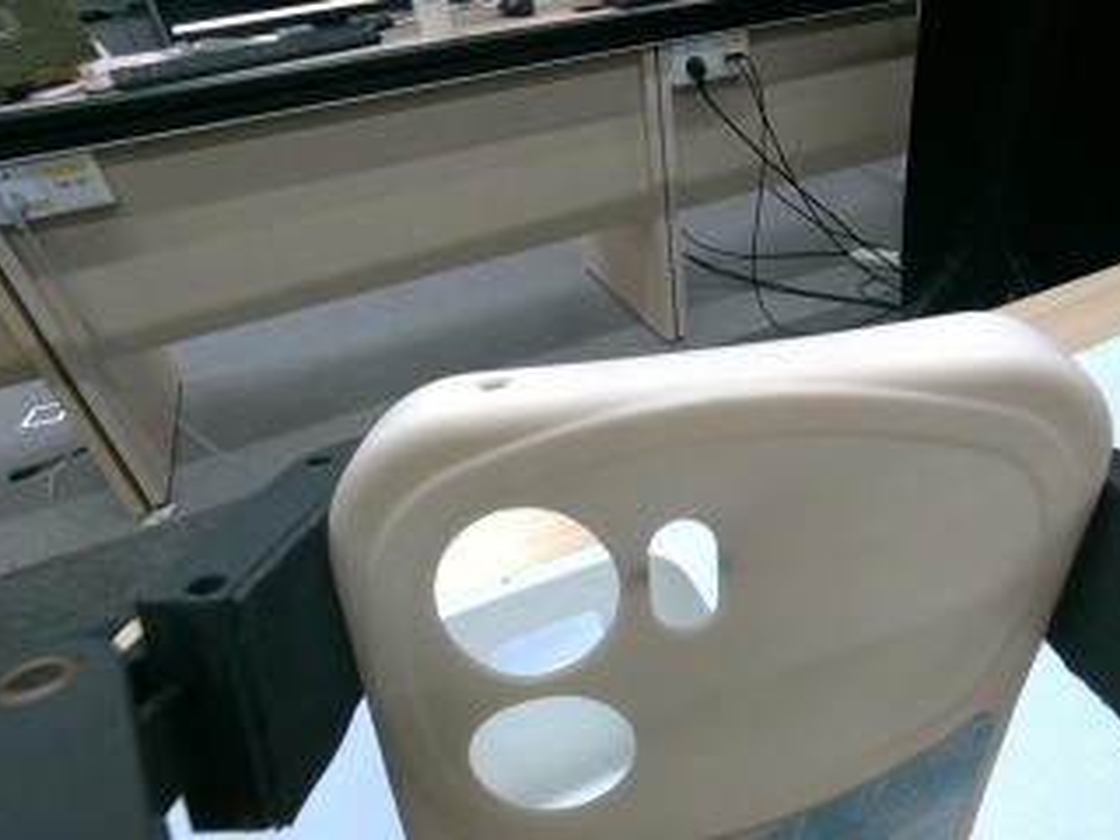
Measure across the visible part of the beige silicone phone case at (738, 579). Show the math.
Actual size ≈ 7.9 cm
Endpoints: (341, 589), (1066, 571)
Apparent size = √((1066 - 341)² + (589 - 571)²) = 725 px
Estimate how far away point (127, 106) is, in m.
0.880
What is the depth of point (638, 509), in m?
0.074
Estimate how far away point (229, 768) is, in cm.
6.6
